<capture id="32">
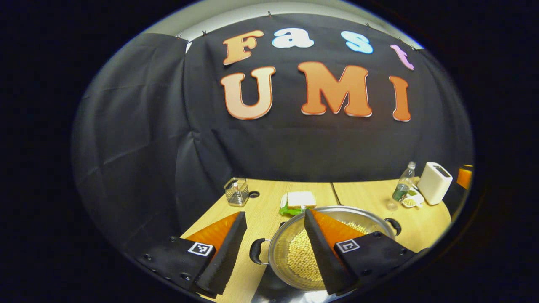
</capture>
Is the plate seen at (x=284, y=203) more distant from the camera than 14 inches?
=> Yep
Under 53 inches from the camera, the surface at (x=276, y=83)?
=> Yep
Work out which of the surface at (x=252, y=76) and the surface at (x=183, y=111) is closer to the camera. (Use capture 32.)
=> The surface at (x=252, y=76)
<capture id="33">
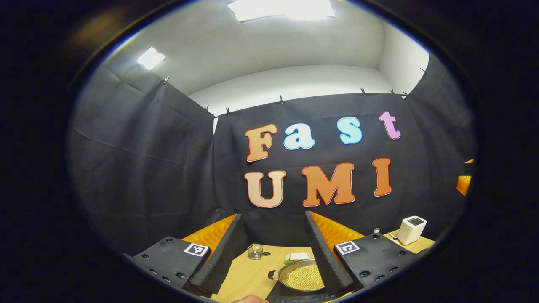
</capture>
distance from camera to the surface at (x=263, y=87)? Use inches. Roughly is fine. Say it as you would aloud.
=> Sixty-six inches
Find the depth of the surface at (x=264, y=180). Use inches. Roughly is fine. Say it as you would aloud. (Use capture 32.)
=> Thirty-two inches
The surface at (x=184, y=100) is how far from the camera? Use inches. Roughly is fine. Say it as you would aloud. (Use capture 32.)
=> Twenty-nine inches
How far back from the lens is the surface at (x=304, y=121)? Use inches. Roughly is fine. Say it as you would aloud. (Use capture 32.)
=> Twenty-five inches
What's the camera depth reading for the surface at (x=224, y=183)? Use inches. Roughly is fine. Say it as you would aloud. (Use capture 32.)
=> Thirty-six inches
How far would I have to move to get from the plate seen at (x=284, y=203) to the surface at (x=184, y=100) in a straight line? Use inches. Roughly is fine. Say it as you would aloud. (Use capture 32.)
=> Thirty-eight inches
